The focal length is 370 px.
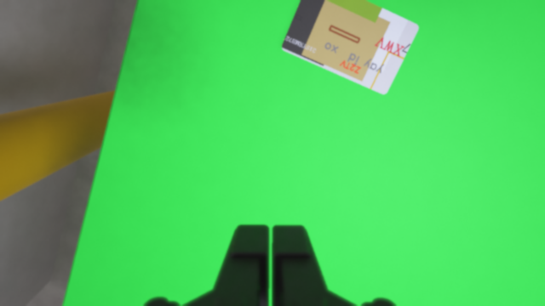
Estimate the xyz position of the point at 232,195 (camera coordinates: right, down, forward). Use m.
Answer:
(-0.032, 0.034, 0.299)

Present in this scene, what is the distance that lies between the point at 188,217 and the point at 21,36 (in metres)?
0.643

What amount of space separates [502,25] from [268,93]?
17.5 centimetres

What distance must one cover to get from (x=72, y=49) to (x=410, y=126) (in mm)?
894

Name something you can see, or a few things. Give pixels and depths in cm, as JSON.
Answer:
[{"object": "card", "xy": [351, 40], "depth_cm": 27.0}]

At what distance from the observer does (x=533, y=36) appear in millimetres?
271

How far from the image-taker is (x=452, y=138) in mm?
289

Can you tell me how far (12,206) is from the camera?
879 mm

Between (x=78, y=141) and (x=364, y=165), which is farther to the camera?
(x=78, y=141)

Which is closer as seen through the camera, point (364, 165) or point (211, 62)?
point (211, 62)

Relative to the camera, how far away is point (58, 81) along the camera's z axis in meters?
0.895

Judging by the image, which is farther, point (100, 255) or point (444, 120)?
point (100, 255)

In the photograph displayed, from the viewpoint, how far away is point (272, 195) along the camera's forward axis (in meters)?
0.299

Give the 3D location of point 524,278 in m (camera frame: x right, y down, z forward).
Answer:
(0.216, 0.108, 0.320)

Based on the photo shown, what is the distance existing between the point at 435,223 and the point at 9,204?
933mm

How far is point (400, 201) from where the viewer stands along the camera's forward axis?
0.301 m

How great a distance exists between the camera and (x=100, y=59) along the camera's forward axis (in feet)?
3.539

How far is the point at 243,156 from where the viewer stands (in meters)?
0.291
